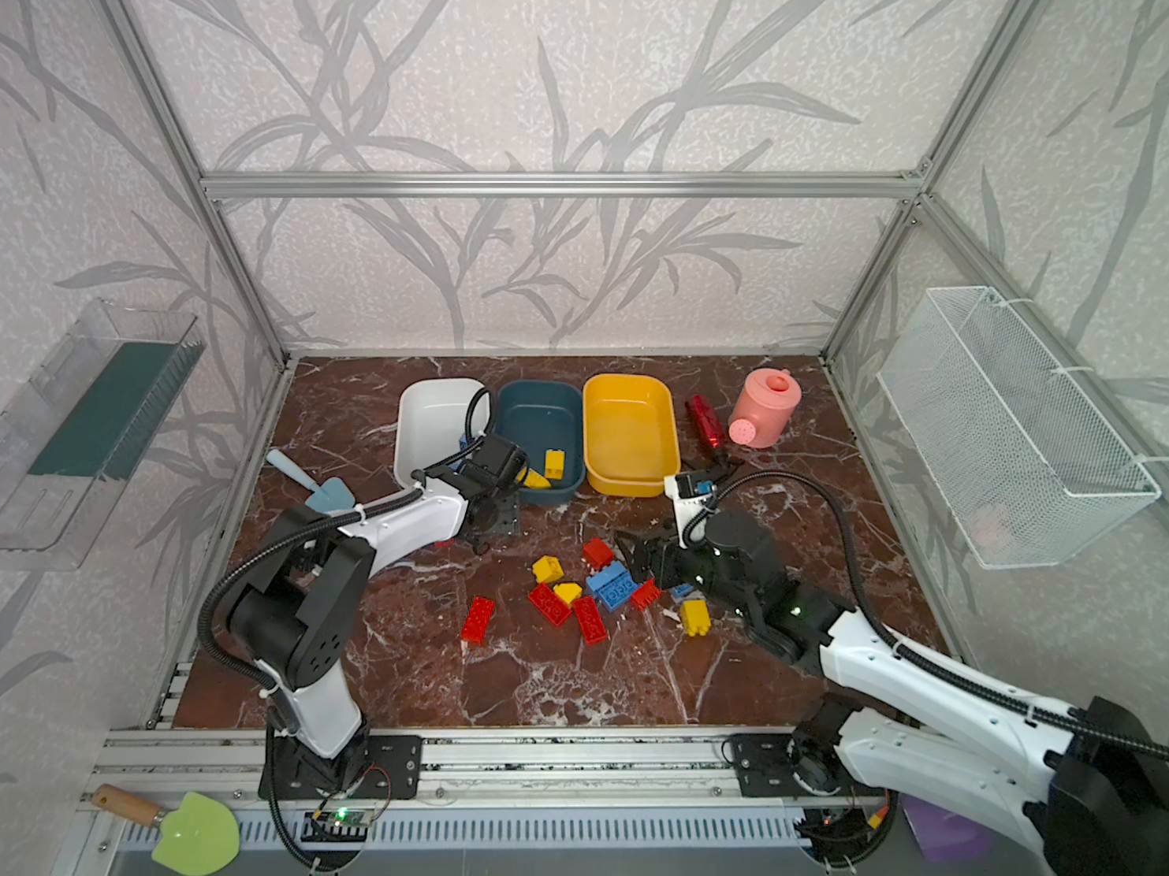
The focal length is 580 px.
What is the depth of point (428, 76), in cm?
85.2
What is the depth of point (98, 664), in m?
0.766
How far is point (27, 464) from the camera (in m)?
0.656
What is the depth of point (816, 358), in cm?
124.0
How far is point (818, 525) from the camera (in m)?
0.981
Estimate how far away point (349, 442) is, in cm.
109.3
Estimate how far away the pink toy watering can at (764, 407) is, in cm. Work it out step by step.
Actual size ≈ 10.6 cm
Edge pixels: (737, 399), (792, 415)
Size in the image = √((792 − 737)² + (415 − 399)²) = 57 px
Depth = focal length × actual size / size in the image = 580 × 10.6 / 57 = 107.9 cm
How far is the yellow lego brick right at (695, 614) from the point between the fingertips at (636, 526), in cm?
16.6
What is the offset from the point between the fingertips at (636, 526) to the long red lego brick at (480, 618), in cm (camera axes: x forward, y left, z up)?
4.7, 22.3, -14.6
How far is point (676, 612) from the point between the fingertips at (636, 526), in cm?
17.5
